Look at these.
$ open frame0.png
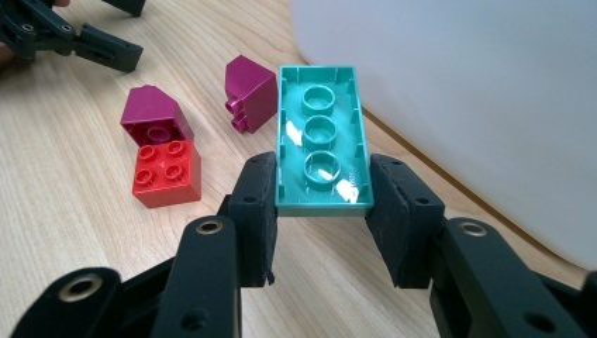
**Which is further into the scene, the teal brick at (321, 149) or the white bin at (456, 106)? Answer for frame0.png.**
white bin

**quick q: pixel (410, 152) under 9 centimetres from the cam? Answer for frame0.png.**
no

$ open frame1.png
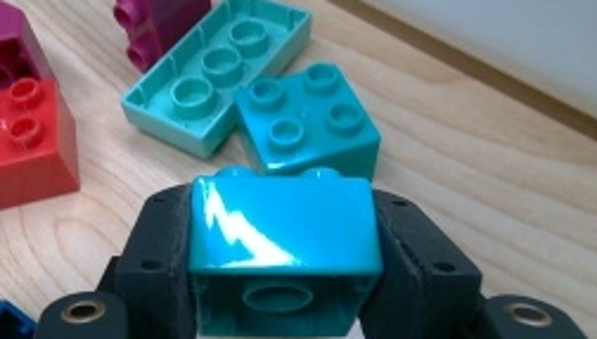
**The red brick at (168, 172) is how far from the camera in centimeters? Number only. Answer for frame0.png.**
16.5

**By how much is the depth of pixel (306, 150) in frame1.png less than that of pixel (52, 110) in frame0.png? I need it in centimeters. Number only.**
9.1

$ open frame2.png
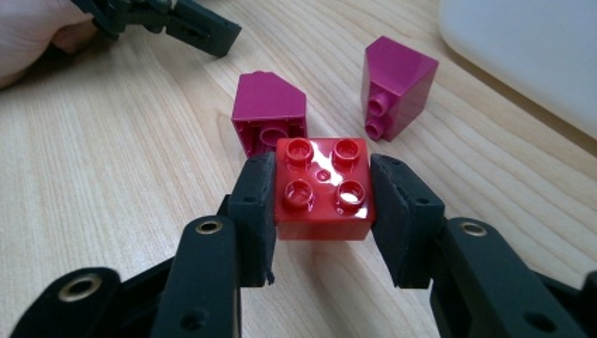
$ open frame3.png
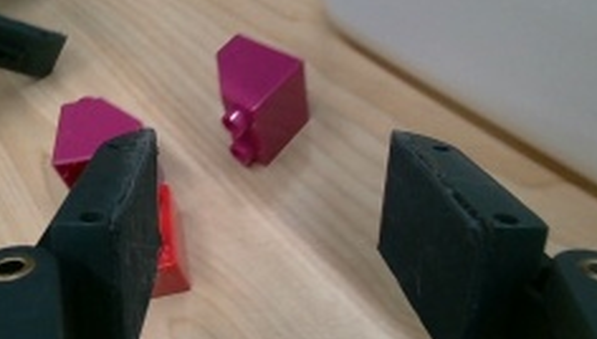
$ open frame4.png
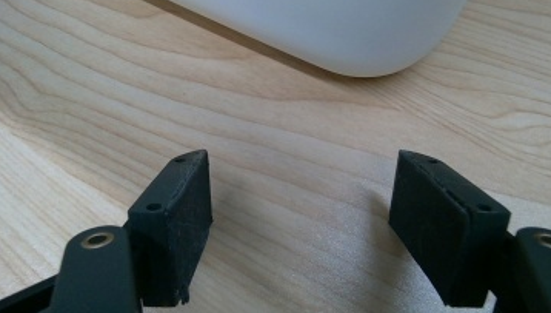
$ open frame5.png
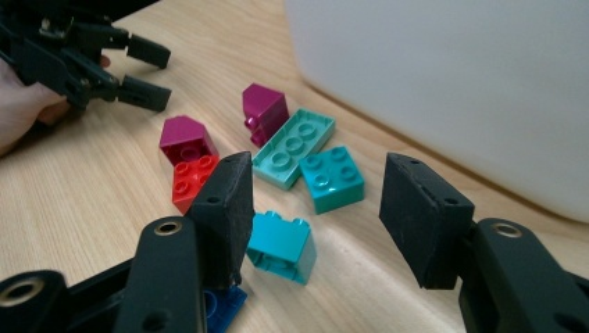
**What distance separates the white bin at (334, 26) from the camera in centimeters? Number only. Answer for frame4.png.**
10.7

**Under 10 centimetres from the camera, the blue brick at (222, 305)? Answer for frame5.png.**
no

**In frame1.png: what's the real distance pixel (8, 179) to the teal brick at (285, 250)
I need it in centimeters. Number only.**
9.7

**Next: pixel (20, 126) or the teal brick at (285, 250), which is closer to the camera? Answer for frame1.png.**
teal brick at (285, 250)

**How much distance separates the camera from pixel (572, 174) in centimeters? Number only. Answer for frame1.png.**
15.3

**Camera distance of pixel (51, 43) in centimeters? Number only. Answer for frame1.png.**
19.4

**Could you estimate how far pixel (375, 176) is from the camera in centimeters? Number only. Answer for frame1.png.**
15.3

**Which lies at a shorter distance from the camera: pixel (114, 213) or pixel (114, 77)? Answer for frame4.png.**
pixel (114, 213)

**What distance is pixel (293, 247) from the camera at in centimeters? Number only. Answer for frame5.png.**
14.1

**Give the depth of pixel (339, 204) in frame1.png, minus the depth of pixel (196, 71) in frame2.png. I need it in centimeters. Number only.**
-10.9

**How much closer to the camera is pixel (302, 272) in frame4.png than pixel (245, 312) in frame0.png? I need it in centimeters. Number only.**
4.8

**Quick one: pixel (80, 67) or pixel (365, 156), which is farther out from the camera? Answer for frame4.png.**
pixel (80, 67)

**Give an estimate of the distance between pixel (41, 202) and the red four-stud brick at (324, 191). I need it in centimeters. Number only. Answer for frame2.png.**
15.2

